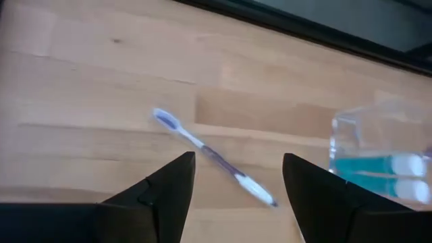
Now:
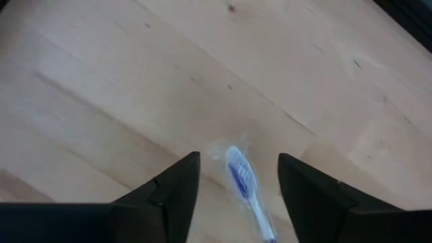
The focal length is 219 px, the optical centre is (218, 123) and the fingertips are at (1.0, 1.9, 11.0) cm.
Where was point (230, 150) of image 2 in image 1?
[155, 111]
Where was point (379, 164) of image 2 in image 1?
[238, 83]
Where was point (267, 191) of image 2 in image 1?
[186, 122]
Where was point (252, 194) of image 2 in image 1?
[179, 127]
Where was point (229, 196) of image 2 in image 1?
[166, 131]
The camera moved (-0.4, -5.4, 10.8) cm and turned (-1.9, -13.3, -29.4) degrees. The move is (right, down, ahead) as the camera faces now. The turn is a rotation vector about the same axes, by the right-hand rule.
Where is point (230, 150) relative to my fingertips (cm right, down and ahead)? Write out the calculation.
Same point in image 1: (155, 111)
Lens distortion: small
Corrected for the turn = (155, 111) rotated by (1.9, 13.3, 29.4) degrees = (220, 88)
Disparity in y = 88 - 150 = -62 px
Pixels from centre = 88 - 123 = -35 px
Depth = (focal length * move down - pixels from centre * move ahead) / disparity = (219 * (-5.4) - (-35) * 10.8) / (-62) = (-1182.6 - (-378)) / (-62) = -804.6 / (-62) = 13.0 cm
Right of the camera = (x - centre x) * depth / focal length = (230 - 218) * 13.0 / 219 = 0.7 cm
Down from the camera = (y - centre y) * depth / focal length = (150 - 123) * 13.0 / 219 = 1.6 cm
From the fingertips = (right, down, depth) - fingertips = (0.7, 1.6, 13.0) - (1.0, 1.9, 11.0) = (-0.3, -0.3, 2.0) cm
Is that point where the fingertips would close? no
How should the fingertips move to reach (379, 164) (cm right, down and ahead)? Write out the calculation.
Same point in image 1: (238, 83)
Lens distortion: small
Corrected for the turn = (238, 83) rotated by (1.9, 13.3, 29.4) degrees = (310, 102)
Disparity in x = 310 - 379 = -69 px
Pixels from centre = 310 - 218 = 92 px
Depth = (focal length * move right - pixels from centre * move ahead) / disparity = (219 * (-0.4) - 92 * 10.8) / (-69) = (-87.6 - 993.6) / (-69) = -1081.2 / (-69) = 15.7 cm
Right of the camera ~ 11.7 cm
Down from the camera ~ 3.0 cm
From the fingertips = (right, down, depth) - fingertips = (11.7, 3.0, 15.7) - (1.0, 1.9, 11.0) = (10.7, 1.1, 4.7) cm
Is that point where the fingertips would close? no
